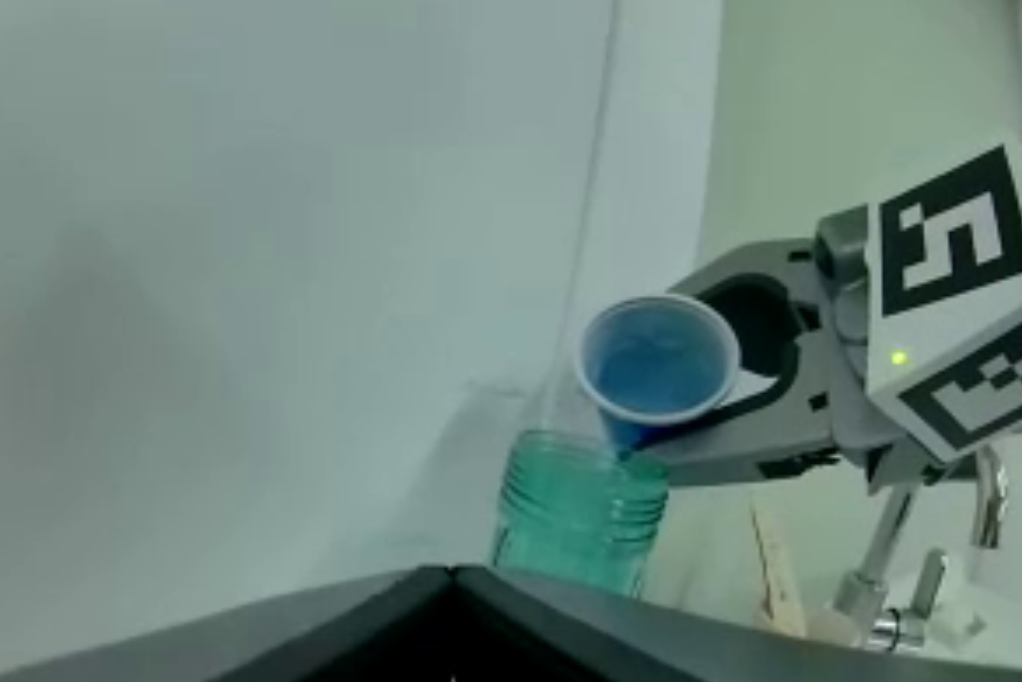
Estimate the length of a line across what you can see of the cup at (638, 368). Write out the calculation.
True span ~ 7.5 cm
Edges: (589, 394), (726, 325)
Apparent span = sqrt((726 - 589)**2 + (394 - 325)**2) = 153 px
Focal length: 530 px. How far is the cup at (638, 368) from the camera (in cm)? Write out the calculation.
Distance = focal length * true span / apparent span = 530 * 7.5 / 153 = 26.0 cm
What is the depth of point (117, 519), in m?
0.245
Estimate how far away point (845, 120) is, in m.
0.582
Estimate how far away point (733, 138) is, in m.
0.508
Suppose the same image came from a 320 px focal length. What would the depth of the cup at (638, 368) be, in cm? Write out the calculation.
Distance = focal length * true span / apparent span = 320 * 7.5 / 153 = 15.7 cm
